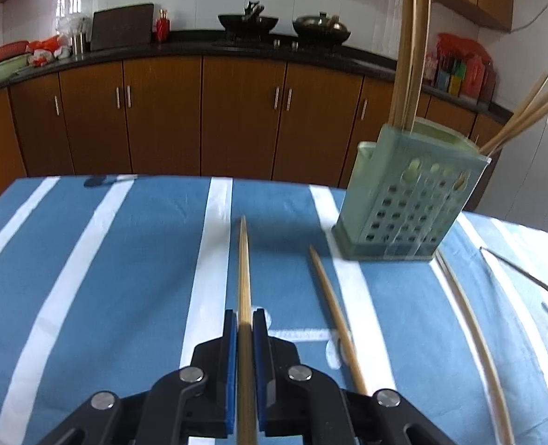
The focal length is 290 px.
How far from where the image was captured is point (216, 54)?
1.086 meters

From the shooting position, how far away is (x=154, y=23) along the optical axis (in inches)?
52.81

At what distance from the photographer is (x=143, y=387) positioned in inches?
5.88

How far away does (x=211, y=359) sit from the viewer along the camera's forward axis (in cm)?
8.5

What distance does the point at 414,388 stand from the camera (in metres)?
0.175

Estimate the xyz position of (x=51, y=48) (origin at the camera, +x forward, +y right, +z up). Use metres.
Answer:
(1.181, -1.391, 1.210)

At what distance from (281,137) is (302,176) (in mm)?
255

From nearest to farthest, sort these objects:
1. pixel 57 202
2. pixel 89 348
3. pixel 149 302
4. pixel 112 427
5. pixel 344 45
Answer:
pixel 112 427
pixel 89 348
pixel 149 302
pixel 57 202
pixel 344 45

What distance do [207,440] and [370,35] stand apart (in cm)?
206.3

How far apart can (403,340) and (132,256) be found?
0.836 ft

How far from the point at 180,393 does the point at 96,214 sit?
28.5cm

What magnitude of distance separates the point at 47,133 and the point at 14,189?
1.266 metres

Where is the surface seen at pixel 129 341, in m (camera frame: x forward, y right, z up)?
(0.174, -0.103, -0.085)

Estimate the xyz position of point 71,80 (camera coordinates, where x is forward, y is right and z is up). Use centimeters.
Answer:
(101.5, -95.1, 73.1)

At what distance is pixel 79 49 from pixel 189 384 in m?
2.056

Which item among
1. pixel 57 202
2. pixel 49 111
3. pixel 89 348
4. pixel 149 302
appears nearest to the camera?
pixel 89 348

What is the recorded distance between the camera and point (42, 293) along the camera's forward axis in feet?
0.606

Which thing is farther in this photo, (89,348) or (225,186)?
(225,186)

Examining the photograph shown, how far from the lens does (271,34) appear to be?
1405 millimetres

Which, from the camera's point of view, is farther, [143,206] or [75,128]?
[75,128]

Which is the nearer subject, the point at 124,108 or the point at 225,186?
the point at 225,186

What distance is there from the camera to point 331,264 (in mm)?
274

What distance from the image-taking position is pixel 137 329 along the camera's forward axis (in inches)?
7.23
